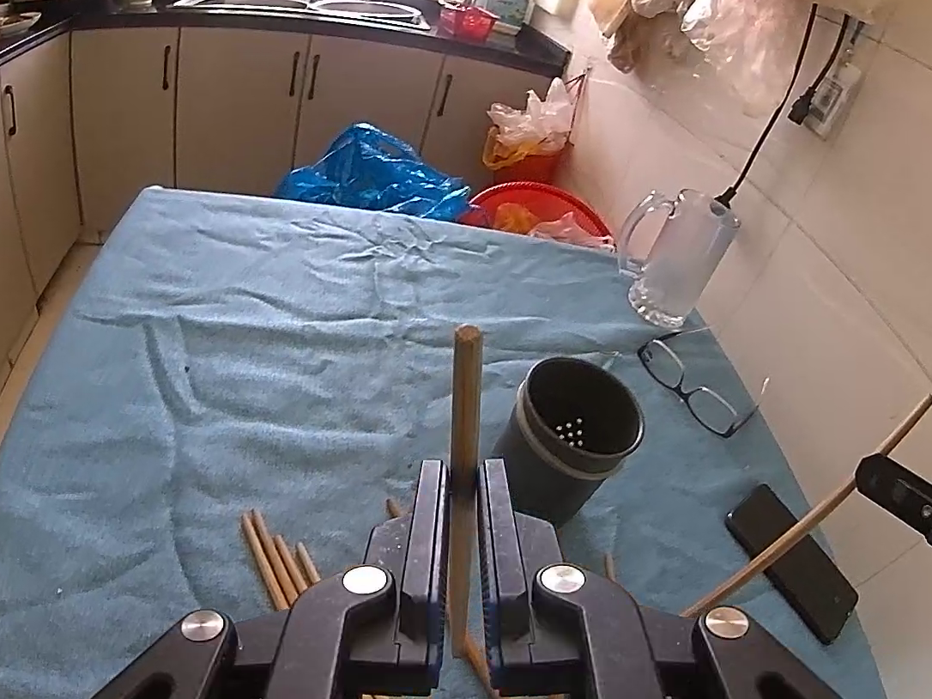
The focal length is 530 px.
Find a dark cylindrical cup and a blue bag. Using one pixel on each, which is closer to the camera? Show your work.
Dark cylindrical cup: at (575, 423), depth ≈ 35.1 cm
Blue bag: at (370, 171), depth ≈ 90.5 cm
Compare the depths: 35.1 < 90.5
Closer: dark cylindrical cup
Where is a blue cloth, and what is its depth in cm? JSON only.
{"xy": [241, 353], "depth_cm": 39.4}
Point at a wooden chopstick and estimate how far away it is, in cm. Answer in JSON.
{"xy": [837, 496], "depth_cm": 17.9}
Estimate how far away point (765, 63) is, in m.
0.60
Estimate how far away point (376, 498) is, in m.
0.34
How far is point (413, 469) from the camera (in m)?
0.36
